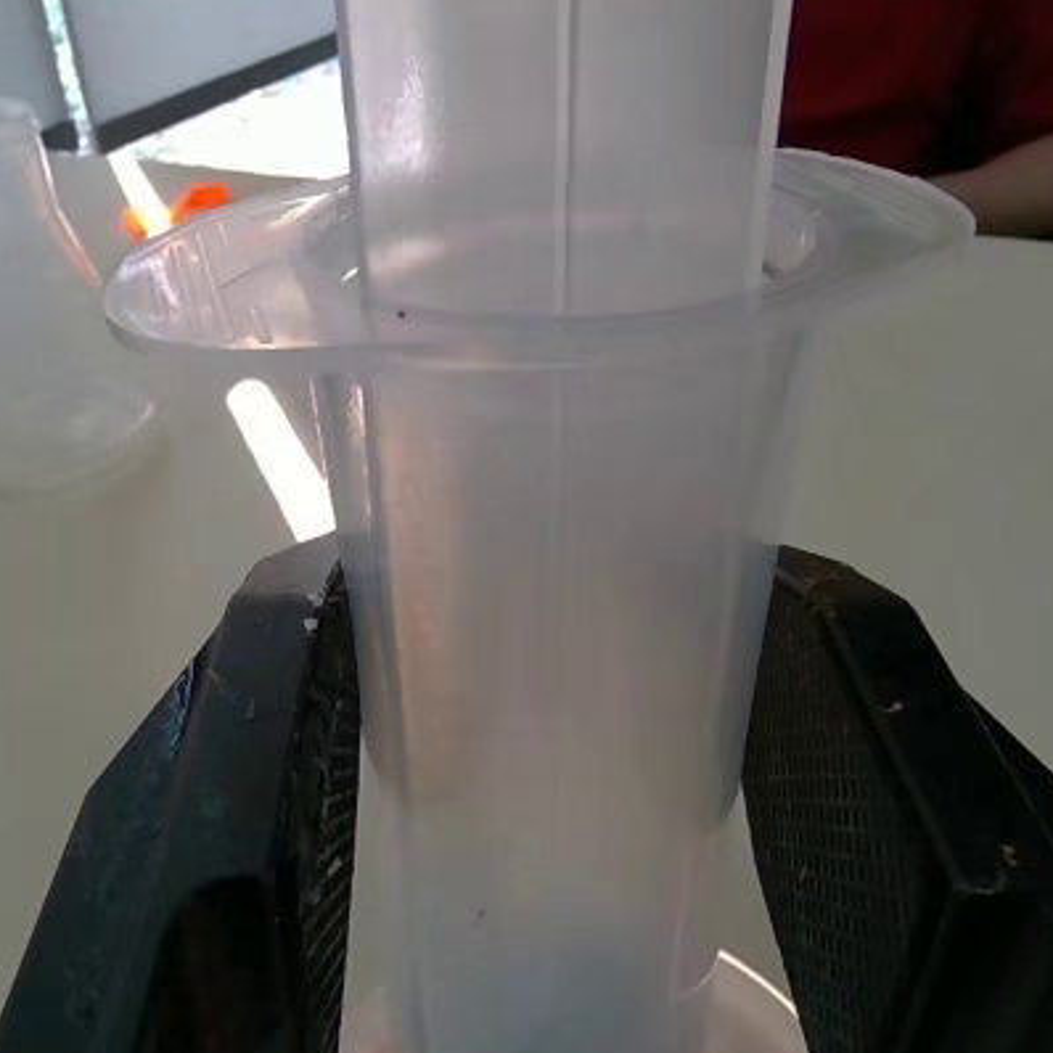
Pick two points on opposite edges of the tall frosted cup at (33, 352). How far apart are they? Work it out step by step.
Real span ≈ 14.5 cm
Opposite edges: (10, 99), (46, 489)
Apparent span = √((46 - 10)² + (489 - 99)²) = 392 px
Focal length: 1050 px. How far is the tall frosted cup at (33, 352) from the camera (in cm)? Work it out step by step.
Distance = focal length × real span / apparent span = 1050 × 14.5 / 392 = 38.8 cm
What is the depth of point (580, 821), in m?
0.088
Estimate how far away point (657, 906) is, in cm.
9.4
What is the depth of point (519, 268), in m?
0.071
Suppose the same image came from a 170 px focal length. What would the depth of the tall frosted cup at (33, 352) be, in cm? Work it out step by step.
Distance = focal length × real span / apparent span = 170 × 14.5 / 392 = 6.3 cm
